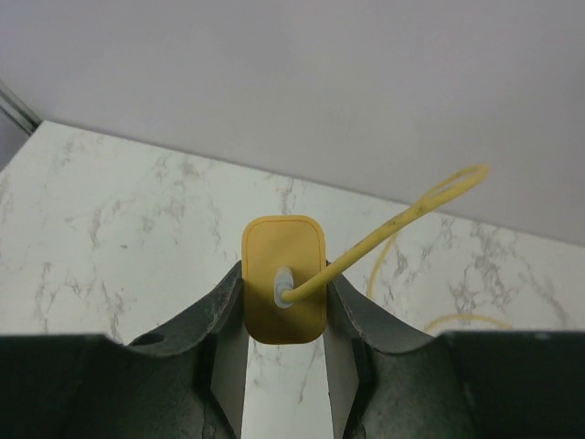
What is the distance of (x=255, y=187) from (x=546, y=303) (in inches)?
15.20

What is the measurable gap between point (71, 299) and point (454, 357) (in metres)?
0.54

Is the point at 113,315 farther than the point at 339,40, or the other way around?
the point at 113,315

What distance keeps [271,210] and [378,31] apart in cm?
27.3

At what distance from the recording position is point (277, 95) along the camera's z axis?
1.269 feet

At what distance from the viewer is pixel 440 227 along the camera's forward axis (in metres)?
0.46

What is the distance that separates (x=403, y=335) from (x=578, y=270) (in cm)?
46.0

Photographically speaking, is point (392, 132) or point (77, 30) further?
point (77, 30)

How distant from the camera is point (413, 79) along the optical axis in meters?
0.31

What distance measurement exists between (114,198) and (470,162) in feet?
1.59

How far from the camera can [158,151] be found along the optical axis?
1.881ft

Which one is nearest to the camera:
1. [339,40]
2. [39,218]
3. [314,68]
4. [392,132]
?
[339,40]

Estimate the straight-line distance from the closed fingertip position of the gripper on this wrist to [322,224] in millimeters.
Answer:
333

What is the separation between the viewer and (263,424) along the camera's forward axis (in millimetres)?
376

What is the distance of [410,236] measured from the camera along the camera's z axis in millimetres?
455

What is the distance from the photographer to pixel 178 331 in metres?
0.08

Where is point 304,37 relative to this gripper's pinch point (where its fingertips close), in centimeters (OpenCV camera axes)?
(1.4, -18.0, 16.2)

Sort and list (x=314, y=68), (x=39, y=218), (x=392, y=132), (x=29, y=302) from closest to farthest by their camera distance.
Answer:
1. (x=314, y=68)
2. (x=392, y=132)
3. (x=29, y=302)
4. (x=39, y=218)

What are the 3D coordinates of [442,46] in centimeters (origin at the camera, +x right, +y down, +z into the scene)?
(11.8, -13.5, 27.4)

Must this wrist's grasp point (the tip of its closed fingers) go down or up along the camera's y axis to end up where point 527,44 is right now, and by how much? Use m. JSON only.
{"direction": "up", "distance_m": 0.146}

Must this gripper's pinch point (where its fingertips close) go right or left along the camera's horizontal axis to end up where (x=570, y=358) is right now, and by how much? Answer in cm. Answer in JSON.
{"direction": "right", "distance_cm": 2.8}

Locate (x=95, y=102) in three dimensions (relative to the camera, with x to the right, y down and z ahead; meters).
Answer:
(-0.295, -0.177, 0.535)

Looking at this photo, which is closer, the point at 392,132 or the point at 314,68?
the point at 314,68

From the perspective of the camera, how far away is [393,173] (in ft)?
1.42

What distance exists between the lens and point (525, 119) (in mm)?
305

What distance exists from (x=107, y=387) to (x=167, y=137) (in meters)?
0.56

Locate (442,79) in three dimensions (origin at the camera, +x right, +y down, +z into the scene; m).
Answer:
(0.128, -0.119, 0.300)
